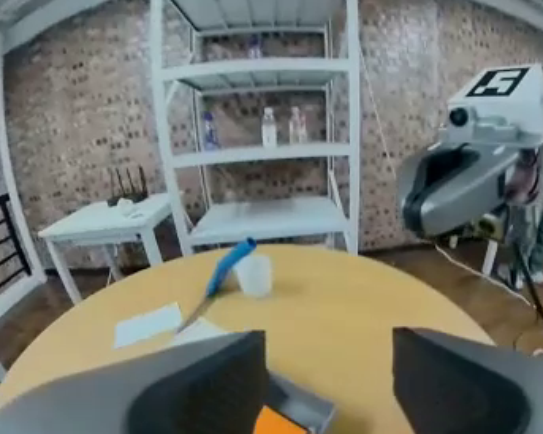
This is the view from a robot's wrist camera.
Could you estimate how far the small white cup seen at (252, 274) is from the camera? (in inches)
It's roughly 20.2 inches from the lens.
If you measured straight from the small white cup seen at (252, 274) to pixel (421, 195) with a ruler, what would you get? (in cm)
Close to 43.3 centimeters.
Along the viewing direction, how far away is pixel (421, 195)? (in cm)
It's about 12.2 centimeters away.
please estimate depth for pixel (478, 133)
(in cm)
14.1 centimeters.
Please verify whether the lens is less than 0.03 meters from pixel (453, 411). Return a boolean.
False
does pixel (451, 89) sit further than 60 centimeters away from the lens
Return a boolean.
True
